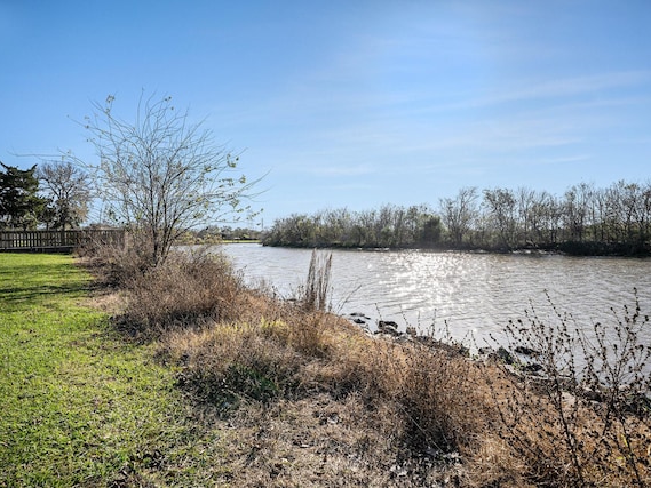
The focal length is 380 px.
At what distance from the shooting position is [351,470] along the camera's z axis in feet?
11.1

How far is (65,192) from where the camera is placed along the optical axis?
38.7 metres

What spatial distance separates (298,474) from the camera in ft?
10.8

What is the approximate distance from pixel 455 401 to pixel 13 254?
89.7 ft

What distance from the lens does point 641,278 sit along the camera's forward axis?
22405 mm

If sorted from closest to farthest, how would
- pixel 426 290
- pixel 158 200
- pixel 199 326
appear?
pixel 199 326
pixel 158 200
pixel 426 290

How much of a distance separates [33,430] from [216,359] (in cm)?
208

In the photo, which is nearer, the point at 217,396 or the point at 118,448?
the point at 118,448

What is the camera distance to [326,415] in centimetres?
440

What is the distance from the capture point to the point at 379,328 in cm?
1110

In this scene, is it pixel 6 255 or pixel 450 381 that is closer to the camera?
pixel 450 381

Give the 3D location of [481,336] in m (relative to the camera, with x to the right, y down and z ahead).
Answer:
(4.54, 2.71, 10.91)

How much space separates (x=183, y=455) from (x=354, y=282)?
19062 millimetres

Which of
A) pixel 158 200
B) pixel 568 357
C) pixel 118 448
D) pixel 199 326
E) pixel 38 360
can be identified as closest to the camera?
pixel 118 448

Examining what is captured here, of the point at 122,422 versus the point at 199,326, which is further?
the point at 199,326

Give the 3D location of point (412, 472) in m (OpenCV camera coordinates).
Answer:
(0.78, 2.06, 3.38)

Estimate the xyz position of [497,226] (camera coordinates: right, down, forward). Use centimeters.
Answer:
(2705, -266, 5889)

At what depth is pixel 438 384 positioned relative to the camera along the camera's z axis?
13.9 feet

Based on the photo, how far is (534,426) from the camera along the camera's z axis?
128 inches

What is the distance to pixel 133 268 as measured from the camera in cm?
1249

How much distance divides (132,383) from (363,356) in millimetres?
3134

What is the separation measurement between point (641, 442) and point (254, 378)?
4015mm

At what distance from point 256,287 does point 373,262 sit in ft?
90.6
